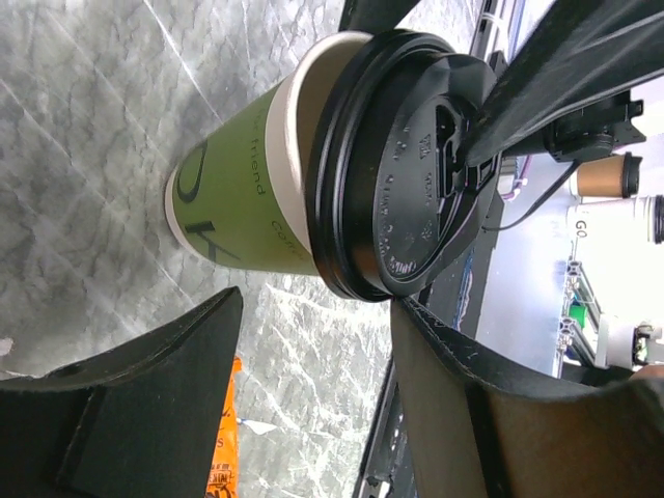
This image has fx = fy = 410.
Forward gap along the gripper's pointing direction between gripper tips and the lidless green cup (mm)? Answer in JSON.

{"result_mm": 20}

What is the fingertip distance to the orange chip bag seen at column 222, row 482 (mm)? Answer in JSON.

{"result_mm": 128}

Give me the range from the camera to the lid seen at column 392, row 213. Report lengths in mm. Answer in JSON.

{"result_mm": 117}

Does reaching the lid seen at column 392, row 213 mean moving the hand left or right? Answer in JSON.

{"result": "right"}

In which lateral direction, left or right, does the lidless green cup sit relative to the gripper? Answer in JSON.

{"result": "left"}

